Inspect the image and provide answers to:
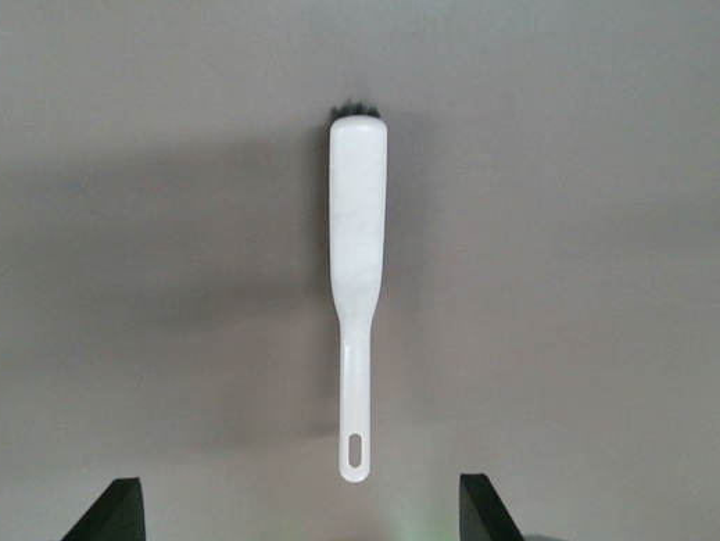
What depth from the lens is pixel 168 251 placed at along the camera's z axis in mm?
426

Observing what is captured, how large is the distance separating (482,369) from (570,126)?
21.6 cm

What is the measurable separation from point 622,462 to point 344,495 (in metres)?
0.280

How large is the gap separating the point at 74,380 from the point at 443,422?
341 mm

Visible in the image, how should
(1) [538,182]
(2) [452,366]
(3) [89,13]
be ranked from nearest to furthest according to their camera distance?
(3) [89,13] → (1) [538,182] → (2) [452,366]

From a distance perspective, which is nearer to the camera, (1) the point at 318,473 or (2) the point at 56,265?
(2) the point at 56,265

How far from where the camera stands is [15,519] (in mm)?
529

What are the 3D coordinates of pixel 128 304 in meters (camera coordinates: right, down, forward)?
(-0.195, 0.029, 0.443)

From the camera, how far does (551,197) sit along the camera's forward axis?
1.396 ft

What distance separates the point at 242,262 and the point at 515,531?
1.147 ft

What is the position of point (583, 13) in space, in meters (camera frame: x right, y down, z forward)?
(0.152, -0.175, 0.376)

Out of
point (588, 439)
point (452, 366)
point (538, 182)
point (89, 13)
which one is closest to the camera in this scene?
point (89, 13)

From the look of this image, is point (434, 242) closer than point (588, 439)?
Yes

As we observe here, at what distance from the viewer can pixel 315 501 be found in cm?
53.8

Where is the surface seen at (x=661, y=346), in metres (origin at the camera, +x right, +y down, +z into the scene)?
(0.268, 0.068, 0.484)

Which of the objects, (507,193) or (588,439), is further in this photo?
(588,439)

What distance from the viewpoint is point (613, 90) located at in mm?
397

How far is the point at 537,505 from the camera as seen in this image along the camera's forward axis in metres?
0.555

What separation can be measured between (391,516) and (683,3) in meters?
0.507

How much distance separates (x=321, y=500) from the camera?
538 millimetres

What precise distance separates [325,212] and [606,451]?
0.367 metres

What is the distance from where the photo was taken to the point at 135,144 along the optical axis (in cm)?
39.3

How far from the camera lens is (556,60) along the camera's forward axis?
38.7cm
